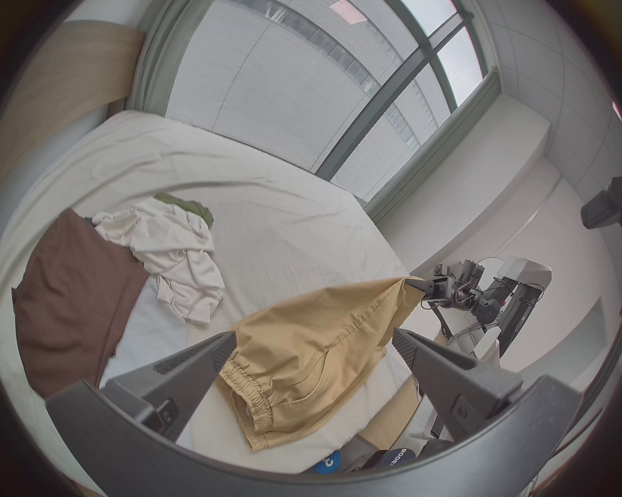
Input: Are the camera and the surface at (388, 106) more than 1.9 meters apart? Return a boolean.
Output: False
